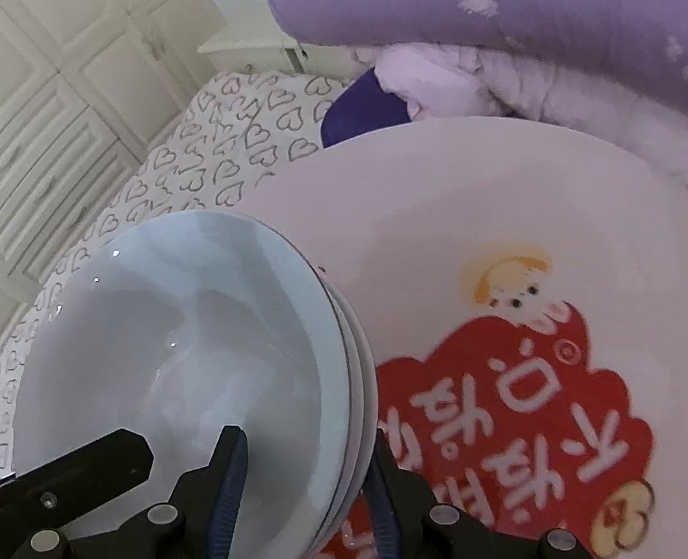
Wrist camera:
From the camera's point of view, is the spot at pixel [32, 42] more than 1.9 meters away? no
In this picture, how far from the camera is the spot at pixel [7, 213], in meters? 1.102 meters
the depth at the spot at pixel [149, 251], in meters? 0.123 meters
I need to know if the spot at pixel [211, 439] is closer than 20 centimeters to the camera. yes
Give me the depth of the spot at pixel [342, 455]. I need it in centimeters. 8.1 centimeters
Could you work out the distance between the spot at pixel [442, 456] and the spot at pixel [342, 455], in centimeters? 14.1 centimeters
